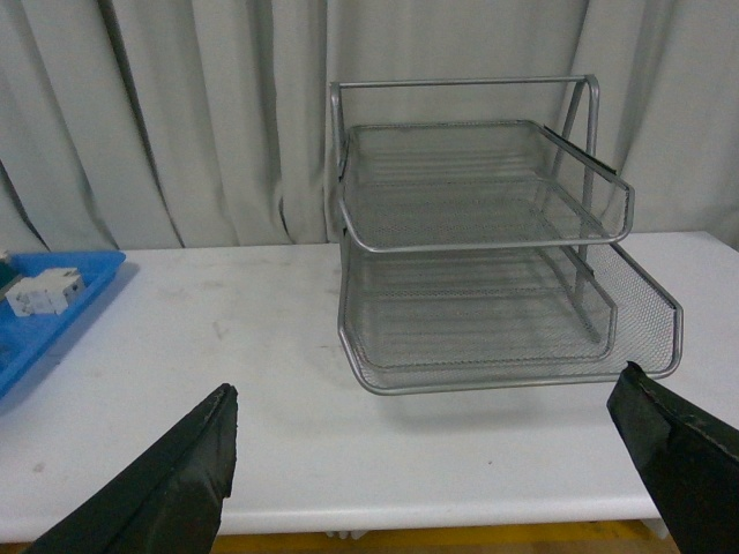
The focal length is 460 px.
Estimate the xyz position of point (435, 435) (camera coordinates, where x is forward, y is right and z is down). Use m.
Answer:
(0.421, 0.060, 0.141)

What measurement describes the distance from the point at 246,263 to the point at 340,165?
0.295m

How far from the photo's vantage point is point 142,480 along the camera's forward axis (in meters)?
0.070

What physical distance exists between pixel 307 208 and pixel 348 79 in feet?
0.628

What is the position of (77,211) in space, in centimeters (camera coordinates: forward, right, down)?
(69.6, -44.6, -10.8)

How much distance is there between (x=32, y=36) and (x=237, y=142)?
10.51 inches

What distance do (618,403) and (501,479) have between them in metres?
0.319

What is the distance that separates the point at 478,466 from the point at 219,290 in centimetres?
41.8

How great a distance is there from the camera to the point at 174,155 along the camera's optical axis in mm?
645

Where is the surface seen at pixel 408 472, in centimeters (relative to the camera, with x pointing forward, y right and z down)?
(38.8, 3.2, 16.1)

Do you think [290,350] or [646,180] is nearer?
[290,350]

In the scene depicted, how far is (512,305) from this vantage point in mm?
583

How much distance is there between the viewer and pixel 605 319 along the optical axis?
44.3 centimetres

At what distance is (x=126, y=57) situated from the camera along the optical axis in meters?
0.584

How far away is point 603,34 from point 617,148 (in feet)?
0.533

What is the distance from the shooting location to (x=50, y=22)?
0.548 meters

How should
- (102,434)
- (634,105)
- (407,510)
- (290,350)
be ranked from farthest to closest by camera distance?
(634,105)
(290,350)
(102,434)
(407,510)

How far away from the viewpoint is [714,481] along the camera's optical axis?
74 mm

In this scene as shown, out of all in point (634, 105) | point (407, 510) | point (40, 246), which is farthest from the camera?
point (40, 246)

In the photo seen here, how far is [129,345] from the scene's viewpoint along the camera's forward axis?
0.542 metres

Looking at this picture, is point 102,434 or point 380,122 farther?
point 380,122

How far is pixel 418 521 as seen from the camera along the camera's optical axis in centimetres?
35.6
